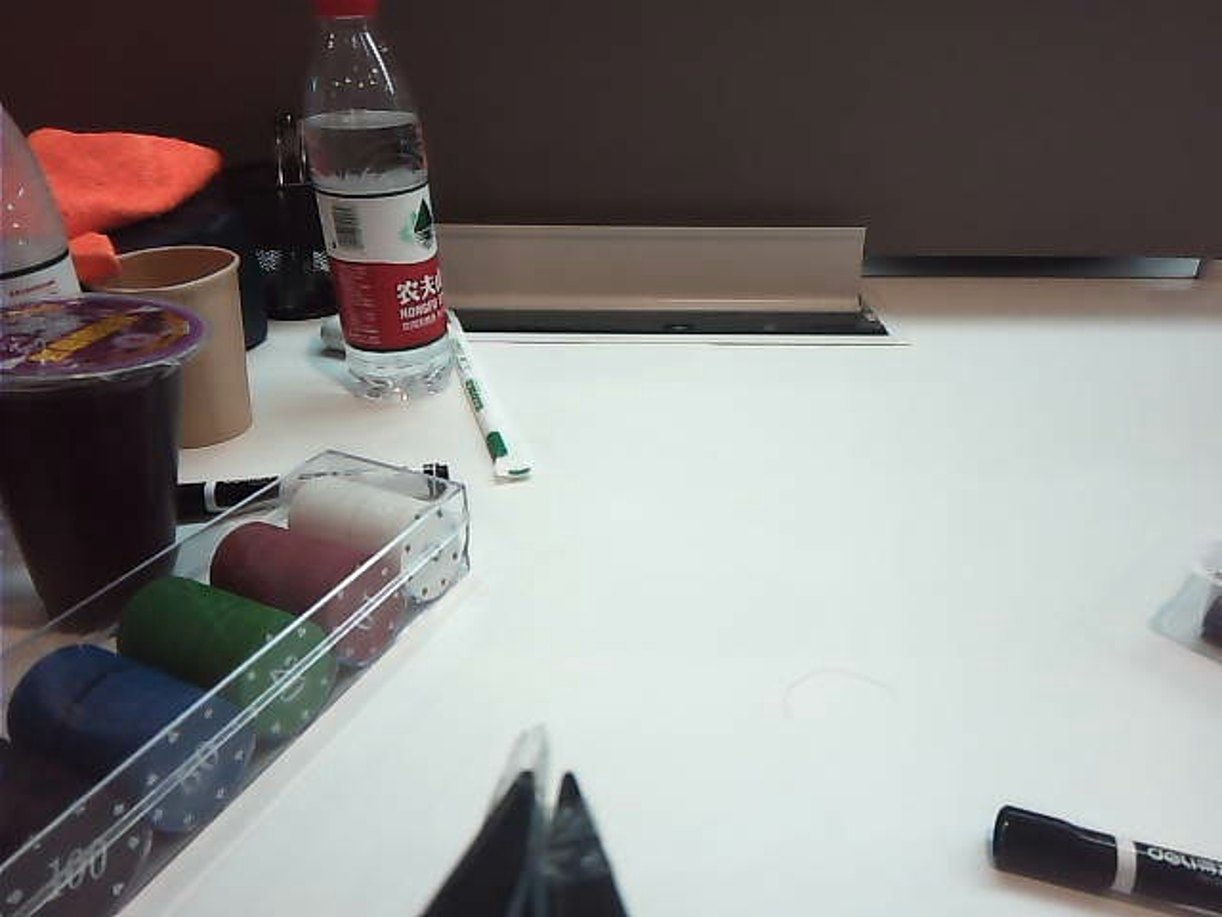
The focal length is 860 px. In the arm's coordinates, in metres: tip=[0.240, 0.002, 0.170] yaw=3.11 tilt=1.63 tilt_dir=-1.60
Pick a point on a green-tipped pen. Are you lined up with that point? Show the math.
Green-tipped pen: at (487, 402)
Going straight down, the gripper lands: below the picture
Offset right in the picture: about -0.081 m
Offset up in the picture: about 0.409 m
Picture right, in the arm's axes = (cos(yaw), sin(yaw)) = (cos(3.11), sin(3.11)) = (-1.000, 0.032)
Picture up, in the arm's axes = (-sin(yaw), cos(yaw)) = (-0.032, -1.000)
Move = offset right * picture right + offset up * picture up = -0.081 * (-1.000, 0.032) + 0.409 * (-0.032, -1.000) = (0.068, -0.412) m
Goal = tip + move = (0.240, 0.002) + (0.068, -0.412) = (0.308, -0.410) m
Length of the move = sqrt(0.068^2 + (-0.412)^2) = 0.418 m
Lined up (within 0.02 m)? 0.418 >= 0.02, so no
